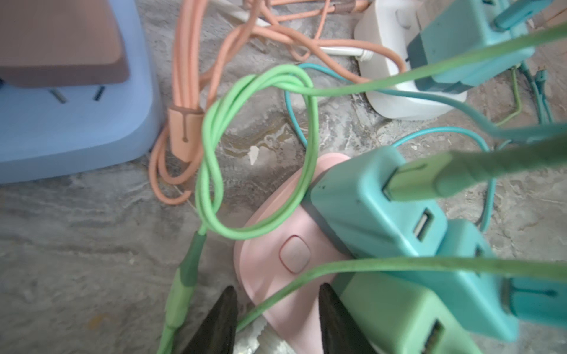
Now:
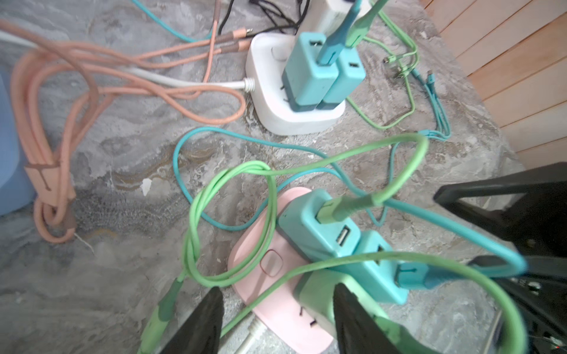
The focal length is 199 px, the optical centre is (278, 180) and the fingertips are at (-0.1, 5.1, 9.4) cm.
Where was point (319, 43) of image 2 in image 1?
[489, 2]
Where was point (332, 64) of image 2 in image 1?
[506, 31]
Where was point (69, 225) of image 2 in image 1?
[189, 186]
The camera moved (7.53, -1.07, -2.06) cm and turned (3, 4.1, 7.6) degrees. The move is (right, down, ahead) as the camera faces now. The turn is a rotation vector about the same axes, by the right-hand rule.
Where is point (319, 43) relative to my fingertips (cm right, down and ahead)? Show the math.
In image 1: (489, 2)
Lens distortion: small
Corrected for the turn = (489, 2) rotated by (-3, -4.1, -7.6) degrees = (431, 8)
Shift in x = 431 - 319 = 112 px
Pixels from centre = 431 - 278 = 153 px
Depth = (focal length × move right - pixels from centre × move ahead) / shift = (199 × 7.53 - 153 × (-2.06)) / 112 = (1498.47 - (-315.18)) / 112 = 1813.65 / 112 = 16.2 cm
Right of the camera ≈ 3.3 cm
Down from the camera ≈ -10.5 cm
Offset = (right, down, depth) - fingertips = (3.3, -10.5, 16.2) - (-0.1, 5.1, 9.4) = (3.4, -15.6, 6.8) cm
Between the fingers? no
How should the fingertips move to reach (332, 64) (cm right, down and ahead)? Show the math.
In image 1: (506, 31)
Lens distortion: small
Corrected for the turn = (506, 31) rotated by (-3, -4.1, -7.6) degrees = (450, 32)
Shift in x = 450 - 332 = 118 px
Pixels from centre = 450 - 278 = 172 px
Depth = (focal length × move right - pixels from centre × move ahead) / shift = (199 × 7.53 - 172 × (-2.06)) / 118 = (1498.47 - (-354.32)) / 118 = 1852.79 / 118 = 15.7 cm
Right of the camera ≈ 4.3 cm
Down from the camera ≈ -8.6 cm
Offset = (right, down, depth) - fingertips = (4.3, -8.6, 15.7) - (-0.1, 5.1, 9.4) = (4.4, -13.7, 6.3) cm
Between the fingers? no
